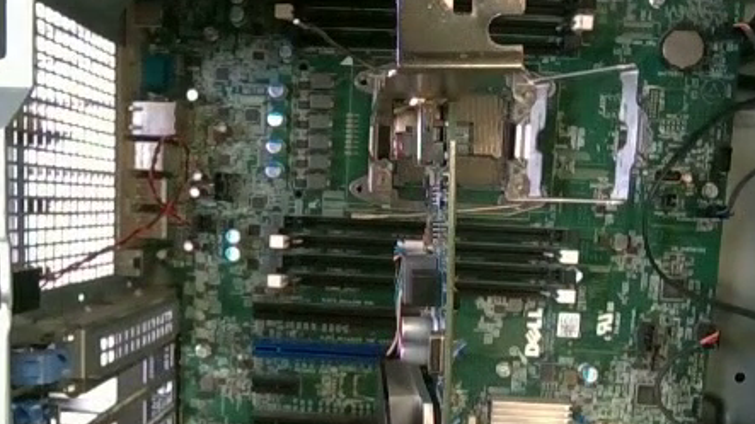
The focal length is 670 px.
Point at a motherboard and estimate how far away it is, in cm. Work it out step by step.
Location: (351, 200)
Endpoints: (168, 234), (719, 249)
Apparent span = sqrt((719 - 168)^2 + (249 - 234)^2) = 551 px
Real span: about 28.8 cm
Distance = focal length * real span / apparent span = 670 * 28.8 / 551 = 35.0 cm
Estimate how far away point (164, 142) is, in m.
0.329
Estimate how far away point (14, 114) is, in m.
0.215
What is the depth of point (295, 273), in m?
0.356
